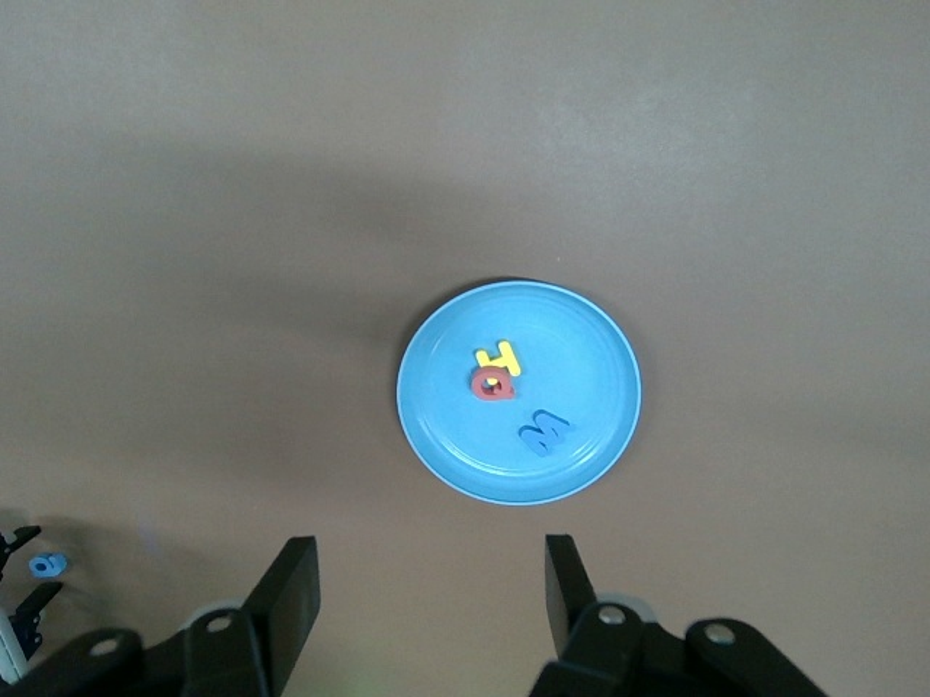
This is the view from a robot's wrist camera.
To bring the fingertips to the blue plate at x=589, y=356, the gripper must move 0.11 meters to the right, 0.02 meters up and 0.30 meters forward.
